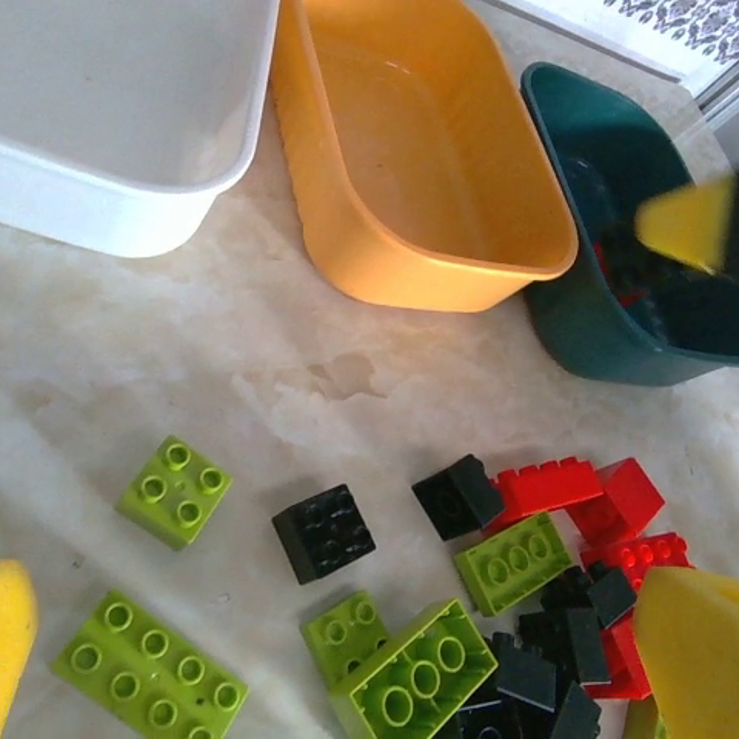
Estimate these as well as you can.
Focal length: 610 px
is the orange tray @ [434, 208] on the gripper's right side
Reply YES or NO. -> YES
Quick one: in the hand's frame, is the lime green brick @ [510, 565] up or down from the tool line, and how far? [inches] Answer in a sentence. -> The TCP, moving up or down in the end effector's frame to center on the lime green brick @ [510, 565], needs to go 5.6 inches down.
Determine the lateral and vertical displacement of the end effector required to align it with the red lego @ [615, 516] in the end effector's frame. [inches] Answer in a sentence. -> The sideways and vertical offset from the gripper's axis to the red lego @ [615, 516] is 5.9 inches right and 5.5 inches down.
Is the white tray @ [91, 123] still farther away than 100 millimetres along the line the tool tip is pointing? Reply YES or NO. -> YES
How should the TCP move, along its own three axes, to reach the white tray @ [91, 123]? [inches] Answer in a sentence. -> In the gripper's frame, the offset from the fingertips to the white tray @ [91, 123] is 5.0 inches left, 2.0 inches up and 10.5 inches forward.
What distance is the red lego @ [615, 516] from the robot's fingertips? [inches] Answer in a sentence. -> Distance from the claw tips to the red lego @ [615, 516] is estimated at 11.0 inches.
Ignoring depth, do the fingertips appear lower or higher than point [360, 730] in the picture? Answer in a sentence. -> In the picture, the fingertips appear higher than point [360, 730].
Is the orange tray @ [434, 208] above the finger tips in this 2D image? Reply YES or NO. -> YES.
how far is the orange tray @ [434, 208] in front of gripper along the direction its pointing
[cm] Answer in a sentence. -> In the pointing direction, the distance still to close between the jaws and the orange tray @ [434, 208] is 34.7 centimetres.
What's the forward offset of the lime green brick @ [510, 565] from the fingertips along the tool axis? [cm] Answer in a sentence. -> To be level with the lime green brick @ [510, 565], the gripper must still advance 15.7 centimetres.
